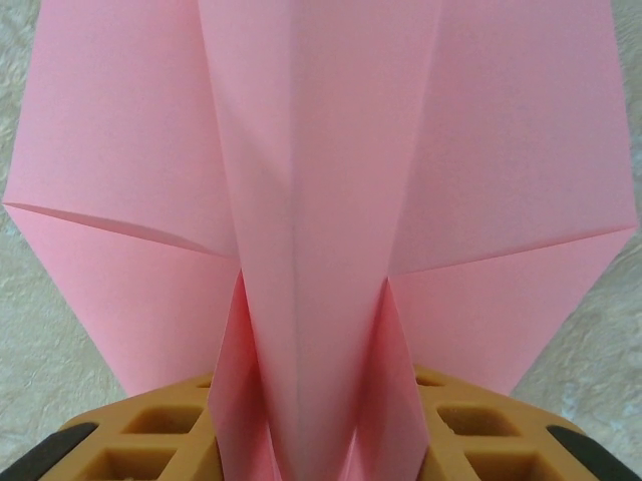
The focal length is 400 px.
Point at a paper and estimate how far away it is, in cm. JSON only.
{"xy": [339, 152], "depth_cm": 7.5}
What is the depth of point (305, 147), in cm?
7.4
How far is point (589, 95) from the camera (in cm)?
8.2
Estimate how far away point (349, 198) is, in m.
0.08
